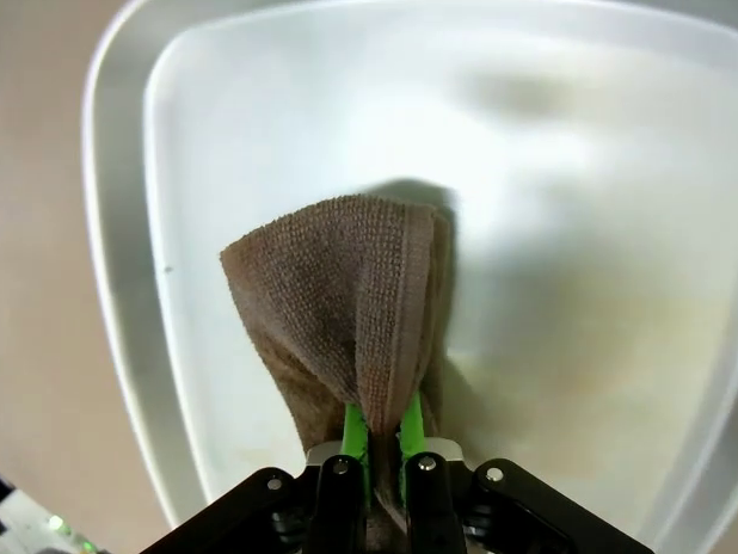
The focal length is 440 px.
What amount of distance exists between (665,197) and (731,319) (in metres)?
0.051

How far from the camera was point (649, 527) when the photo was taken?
14.6cm

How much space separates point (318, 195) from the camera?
0.156 meters

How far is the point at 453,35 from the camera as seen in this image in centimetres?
12.2

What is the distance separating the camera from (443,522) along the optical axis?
0.078m

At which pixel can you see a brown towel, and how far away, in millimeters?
(344, 293), 128 millimeters

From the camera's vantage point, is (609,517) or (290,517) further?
(609,517)

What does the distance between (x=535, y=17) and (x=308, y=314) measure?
0.115 m

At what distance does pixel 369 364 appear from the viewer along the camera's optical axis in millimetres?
122

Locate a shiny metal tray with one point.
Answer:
[117,232]

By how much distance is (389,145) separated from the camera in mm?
143

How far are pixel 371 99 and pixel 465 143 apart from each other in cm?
3.5

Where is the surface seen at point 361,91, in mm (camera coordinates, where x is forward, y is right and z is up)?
(139, -2, 63)

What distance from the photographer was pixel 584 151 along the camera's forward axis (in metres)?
0.120

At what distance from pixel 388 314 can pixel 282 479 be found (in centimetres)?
5.3

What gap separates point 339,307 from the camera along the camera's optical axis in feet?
0.420

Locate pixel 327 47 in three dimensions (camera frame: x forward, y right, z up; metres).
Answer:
(0.135, -0.014, 0.079)

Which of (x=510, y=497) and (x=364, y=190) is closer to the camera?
(x=510, y=497)
